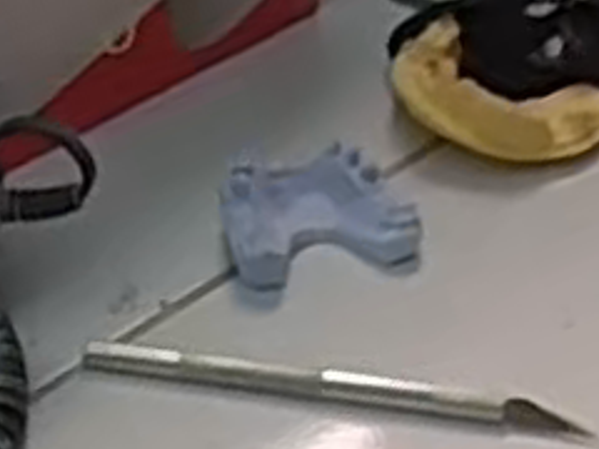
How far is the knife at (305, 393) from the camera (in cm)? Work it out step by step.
Edge pixels: (82, 354), (587, 428)
Actual size across the line of sight ≈ 14.0 cm
Apparent size = √((587 − 82)² + (428 − 354)²) = 510 px
Focal length ≈ 1640 px
Depth = focal length × actual size ÷ apparent size = 1640 × 14.0 ÷ 510 = 45.0 cm
